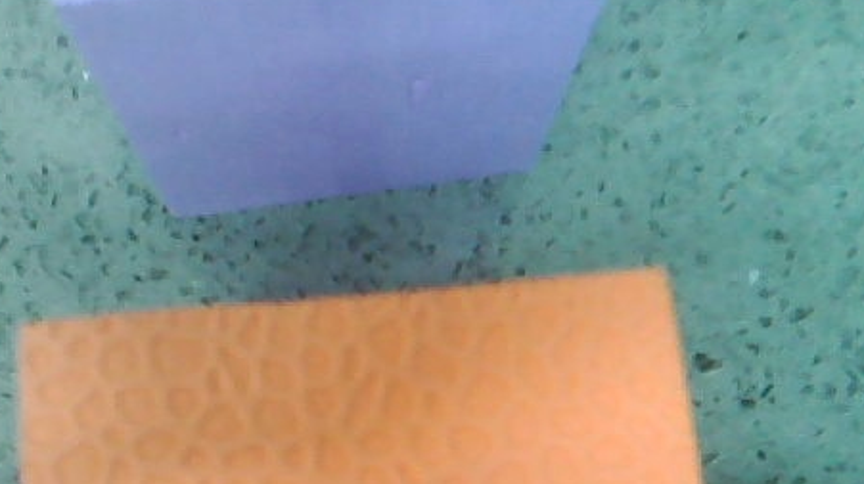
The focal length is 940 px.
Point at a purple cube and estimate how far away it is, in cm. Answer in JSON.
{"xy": [269, 73], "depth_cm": 11.0}
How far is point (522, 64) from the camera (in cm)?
11.8
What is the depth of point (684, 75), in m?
0.156
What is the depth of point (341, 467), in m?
0.081
